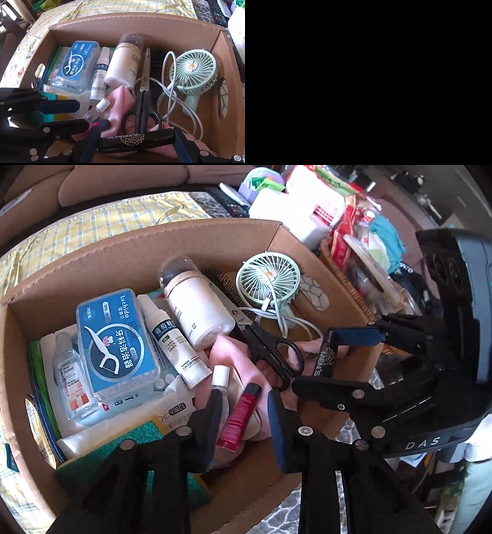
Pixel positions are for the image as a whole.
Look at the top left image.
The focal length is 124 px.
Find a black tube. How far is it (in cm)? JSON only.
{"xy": [136, 139], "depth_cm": 10.1}
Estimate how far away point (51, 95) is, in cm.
16.0
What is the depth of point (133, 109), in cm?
17.6
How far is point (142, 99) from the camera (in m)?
0.178
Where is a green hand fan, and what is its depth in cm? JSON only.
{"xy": [195, 72], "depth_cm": 16.7}
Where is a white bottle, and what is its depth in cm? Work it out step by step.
Position in the image: (126, 64)
Edges: (111, 57), (139, 64)
Apparent span = √((139 - 111)² + (64 - 57)²) = 29 px
Real span ≈ 4.5 cm
Depth = focal length × real span / apparent span = 124 × 4.5 / 29 = 19.2 cm
